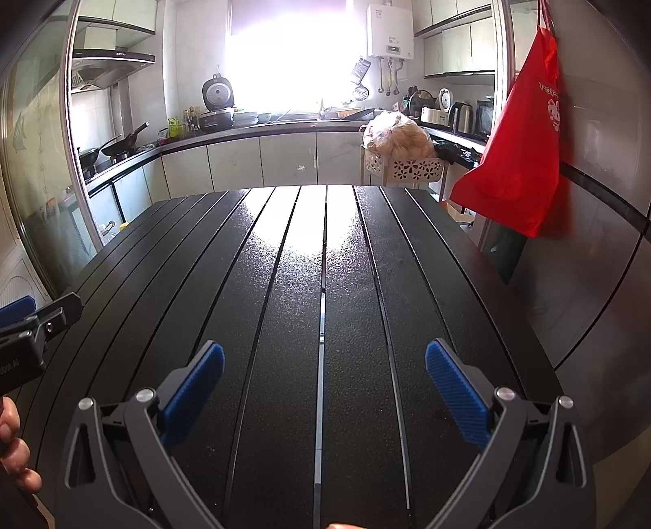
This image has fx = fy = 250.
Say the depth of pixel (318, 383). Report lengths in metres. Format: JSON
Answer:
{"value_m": 0.184}
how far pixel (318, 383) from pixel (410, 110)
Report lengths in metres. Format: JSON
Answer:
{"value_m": 2.093}
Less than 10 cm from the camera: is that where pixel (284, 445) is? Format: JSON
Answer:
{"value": false}
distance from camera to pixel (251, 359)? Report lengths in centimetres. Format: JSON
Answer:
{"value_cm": 20.1}
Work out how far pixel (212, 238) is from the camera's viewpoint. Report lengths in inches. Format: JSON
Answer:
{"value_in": 14.9}
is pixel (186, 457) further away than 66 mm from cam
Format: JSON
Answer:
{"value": true}
